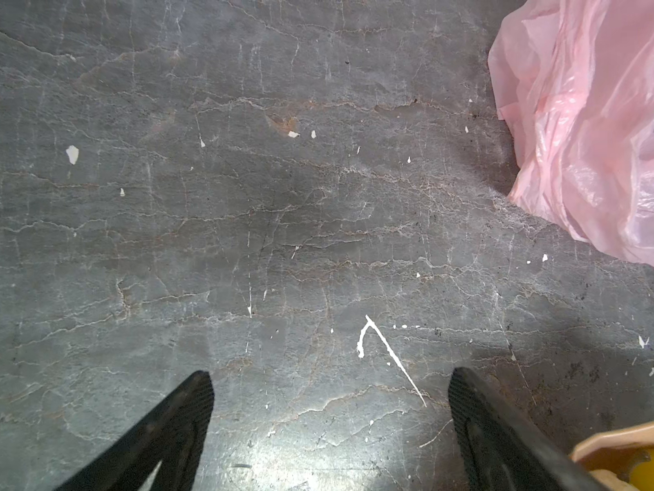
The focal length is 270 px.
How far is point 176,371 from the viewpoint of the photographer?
16.2cm

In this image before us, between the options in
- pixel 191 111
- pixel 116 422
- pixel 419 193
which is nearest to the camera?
pixel 116 422

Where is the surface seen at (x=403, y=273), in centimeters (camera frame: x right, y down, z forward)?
(5.4, 1.8, 19.3)

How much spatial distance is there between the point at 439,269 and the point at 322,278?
86mm

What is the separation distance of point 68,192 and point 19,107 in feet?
0.18

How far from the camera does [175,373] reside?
162 mm

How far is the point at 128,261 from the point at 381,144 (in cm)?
17.8

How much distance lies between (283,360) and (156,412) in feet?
0.34

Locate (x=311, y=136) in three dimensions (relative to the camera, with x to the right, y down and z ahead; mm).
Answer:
(-11, -71, 189)

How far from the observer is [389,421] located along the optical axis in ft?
0.60

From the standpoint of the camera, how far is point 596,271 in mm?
225

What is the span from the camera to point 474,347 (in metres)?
0.20

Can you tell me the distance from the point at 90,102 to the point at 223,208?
9.8 cm

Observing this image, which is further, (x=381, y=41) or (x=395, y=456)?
(x=381, y=41)

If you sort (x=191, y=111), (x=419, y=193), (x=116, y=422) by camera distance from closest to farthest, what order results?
1. (x=116, y=422)
2. (x=191, y=111)
3. (x=419, y=193)

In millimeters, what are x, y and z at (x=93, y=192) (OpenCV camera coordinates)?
(-136, -29, 163)

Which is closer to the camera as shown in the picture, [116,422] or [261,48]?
[116,422]

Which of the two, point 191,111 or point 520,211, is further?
point 520,211

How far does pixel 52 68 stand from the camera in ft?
0.54

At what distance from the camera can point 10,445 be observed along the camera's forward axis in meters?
0.15

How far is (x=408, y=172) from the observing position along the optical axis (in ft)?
0.66

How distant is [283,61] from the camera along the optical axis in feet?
0.62

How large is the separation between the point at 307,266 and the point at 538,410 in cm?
19.8
